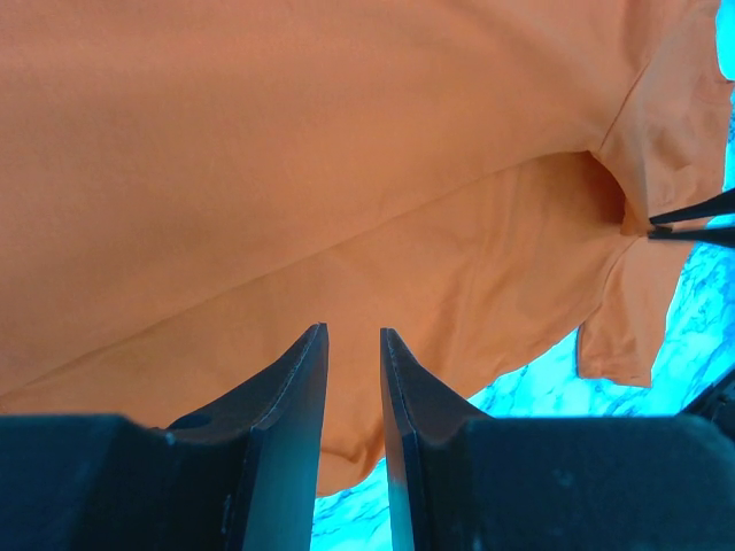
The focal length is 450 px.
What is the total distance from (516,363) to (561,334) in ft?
0.177

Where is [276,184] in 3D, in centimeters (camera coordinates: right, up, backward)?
(-4.6, 4.7, -21.8)

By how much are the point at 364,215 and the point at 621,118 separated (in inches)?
8.34

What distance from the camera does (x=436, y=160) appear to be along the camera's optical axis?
0.871 feet

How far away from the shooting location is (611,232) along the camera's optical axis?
37.6 cm

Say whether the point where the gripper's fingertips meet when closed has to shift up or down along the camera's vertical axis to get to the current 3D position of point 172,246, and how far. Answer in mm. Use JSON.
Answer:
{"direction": "up", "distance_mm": 34}

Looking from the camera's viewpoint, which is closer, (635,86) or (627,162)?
(627,162)

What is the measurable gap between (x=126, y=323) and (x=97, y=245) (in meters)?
0.036

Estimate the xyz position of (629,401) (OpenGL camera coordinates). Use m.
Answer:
(0.269, -0.125, -0.462)

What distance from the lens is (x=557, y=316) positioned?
0.361 metres

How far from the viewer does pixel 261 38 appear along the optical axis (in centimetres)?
20.0

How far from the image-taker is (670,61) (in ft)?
1.208

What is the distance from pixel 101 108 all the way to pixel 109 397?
0.405ft

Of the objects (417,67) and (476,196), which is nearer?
(417,67)

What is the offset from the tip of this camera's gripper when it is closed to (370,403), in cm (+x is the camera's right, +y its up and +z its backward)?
(0.6, -5.7, -12.9)

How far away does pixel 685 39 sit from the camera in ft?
1.224

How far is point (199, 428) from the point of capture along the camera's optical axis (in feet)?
0.222

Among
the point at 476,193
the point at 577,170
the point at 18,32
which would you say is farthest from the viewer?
the point at 577,170

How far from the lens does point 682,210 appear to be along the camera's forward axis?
27.2 cm

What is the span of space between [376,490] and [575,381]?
21.2 cm

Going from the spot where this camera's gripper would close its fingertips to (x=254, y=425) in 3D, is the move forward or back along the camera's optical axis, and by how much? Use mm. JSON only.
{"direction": "back", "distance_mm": 78}

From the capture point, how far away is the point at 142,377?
0.205 meters

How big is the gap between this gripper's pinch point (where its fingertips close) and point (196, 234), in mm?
99

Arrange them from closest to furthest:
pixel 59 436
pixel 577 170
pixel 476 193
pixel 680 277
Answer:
pixel 59 436
pixel 476 193
pixel 577 170
pixel 680 277

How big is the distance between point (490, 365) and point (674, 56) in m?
0.302

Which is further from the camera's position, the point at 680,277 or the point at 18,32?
the point at 680,277

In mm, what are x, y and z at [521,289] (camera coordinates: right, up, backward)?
(112, -7, -331)
